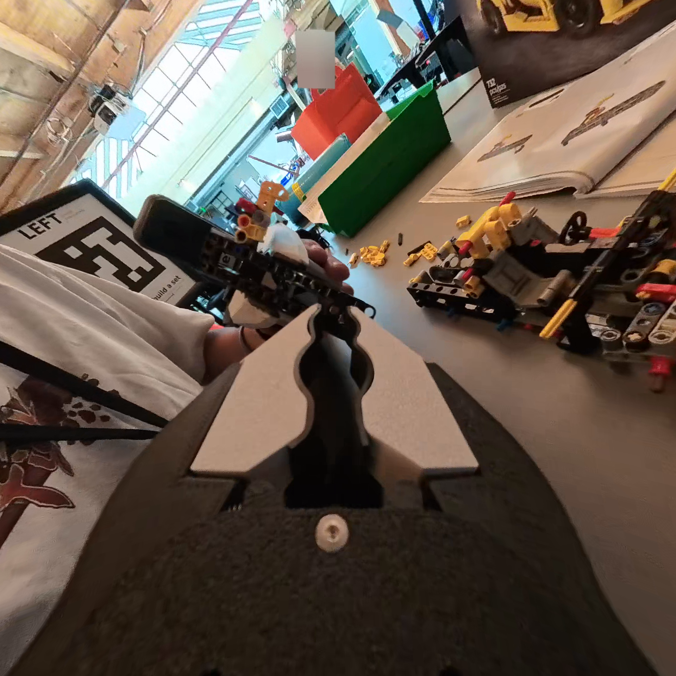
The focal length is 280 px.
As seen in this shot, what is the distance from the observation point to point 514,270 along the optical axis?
19.2cm

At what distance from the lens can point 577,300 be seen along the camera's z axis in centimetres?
13.9

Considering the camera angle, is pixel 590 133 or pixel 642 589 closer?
pixel 642 589

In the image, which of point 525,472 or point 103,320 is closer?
point 525,472

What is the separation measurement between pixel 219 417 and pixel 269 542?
0.121 feet

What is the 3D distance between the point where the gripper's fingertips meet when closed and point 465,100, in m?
0.793

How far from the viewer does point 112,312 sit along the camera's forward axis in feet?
1.137

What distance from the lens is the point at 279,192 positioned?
16.0 centimetres

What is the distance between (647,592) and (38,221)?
2.737 feet

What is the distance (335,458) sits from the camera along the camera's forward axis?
0.687 ft

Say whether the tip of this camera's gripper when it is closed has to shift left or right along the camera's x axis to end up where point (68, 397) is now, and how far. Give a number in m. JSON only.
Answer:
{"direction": "left", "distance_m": 0.229}

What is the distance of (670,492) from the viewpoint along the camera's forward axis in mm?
109

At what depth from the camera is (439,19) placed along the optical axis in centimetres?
318.7

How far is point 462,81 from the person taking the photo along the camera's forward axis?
2.586ft

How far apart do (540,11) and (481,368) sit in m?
0.470

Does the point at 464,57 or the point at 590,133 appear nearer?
the point at 590,133

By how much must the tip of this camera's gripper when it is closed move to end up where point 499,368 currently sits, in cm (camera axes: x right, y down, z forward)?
(10.7, 3.6, 3.6)

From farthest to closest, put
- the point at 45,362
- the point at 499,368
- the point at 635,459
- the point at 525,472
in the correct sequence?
1. the point at 45,362
2. the point at 499,368
3. the point at 635,459
4. the point at 525,472

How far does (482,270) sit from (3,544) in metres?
0.344

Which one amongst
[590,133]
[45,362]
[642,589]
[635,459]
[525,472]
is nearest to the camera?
[525,472]

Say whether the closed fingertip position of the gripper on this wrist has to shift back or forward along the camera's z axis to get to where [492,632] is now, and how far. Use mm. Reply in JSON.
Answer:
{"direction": "back", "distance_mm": 113}

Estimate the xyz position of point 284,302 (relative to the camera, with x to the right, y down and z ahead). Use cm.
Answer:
(-2.9, -1.9, 15.5)

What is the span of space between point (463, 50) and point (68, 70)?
4732mm

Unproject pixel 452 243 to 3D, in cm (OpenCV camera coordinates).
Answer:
(11.3, -9.3, 28.0)

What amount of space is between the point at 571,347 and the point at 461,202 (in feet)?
0.909

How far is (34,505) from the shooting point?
7.51 inches

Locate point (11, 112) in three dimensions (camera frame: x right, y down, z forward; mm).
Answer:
(-4011, -2770, 3483)
